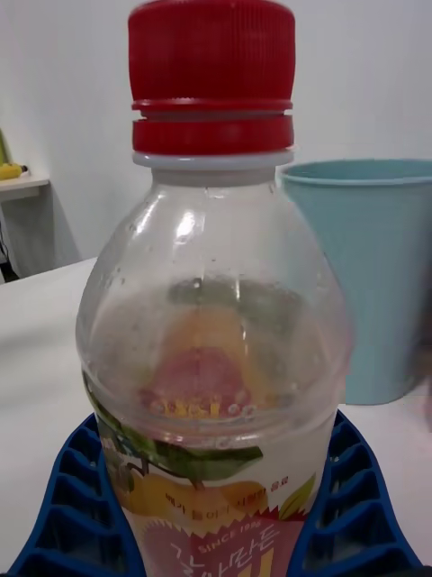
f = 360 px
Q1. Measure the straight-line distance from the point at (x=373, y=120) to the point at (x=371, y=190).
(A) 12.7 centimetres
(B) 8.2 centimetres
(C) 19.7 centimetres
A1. (C)

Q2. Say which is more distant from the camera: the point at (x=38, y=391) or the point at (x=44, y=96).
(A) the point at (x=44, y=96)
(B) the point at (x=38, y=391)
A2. (A)

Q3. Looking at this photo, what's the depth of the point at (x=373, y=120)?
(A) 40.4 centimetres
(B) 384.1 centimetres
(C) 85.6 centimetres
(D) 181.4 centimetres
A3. (A)

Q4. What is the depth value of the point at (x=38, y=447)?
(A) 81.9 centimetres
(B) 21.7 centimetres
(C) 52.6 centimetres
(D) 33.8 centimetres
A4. (D)

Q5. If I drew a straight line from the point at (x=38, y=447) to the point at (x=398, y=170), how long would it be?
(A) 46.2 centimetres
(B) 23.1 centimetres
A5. (A)

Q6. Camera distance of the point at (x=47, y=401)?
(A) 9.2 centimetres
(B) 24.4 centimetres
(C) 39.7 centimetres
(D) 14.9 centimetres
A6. (C)

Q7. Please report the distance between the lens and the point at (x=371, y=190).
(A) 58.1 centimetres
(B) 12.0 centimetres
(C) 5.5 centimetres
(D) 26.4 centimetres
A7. (D)

